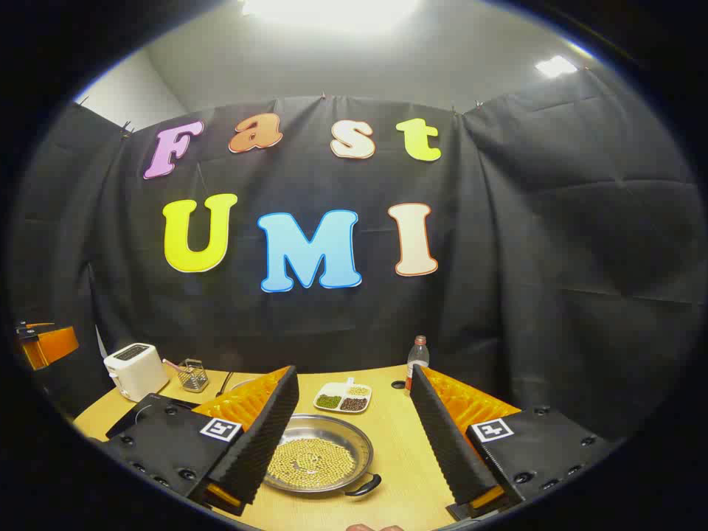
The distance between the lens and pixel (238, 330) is 76.6 centimetres.
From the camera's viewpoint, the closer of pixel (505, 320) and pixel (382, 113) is pixel (505, 320).
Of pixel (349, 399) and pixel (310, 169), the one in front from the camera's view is pixel (349, 399).
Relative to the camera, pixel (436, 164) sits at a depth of 92.5 centimetres.
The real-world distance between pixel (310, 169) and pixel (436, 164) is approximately 54.7 centimetres.
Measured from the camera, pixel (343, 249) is 84.0 centimetres away.
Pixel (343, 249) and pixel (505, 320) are 68.8 centimetres apart.
